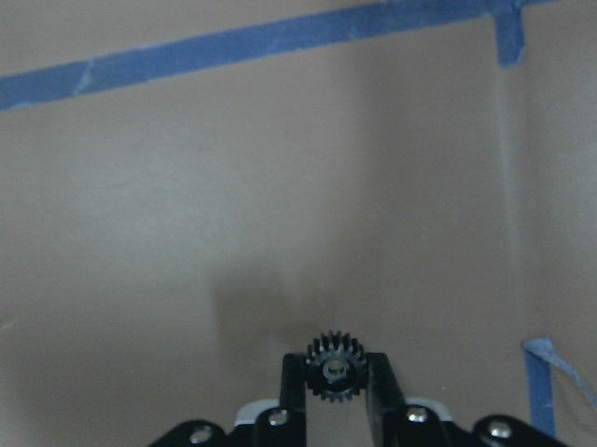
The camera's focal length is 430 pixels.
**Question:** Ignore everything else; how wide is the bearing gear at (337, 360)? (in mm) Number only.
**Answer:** 21

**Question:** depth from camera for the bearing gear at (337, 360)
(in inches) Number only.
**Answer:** 6.0

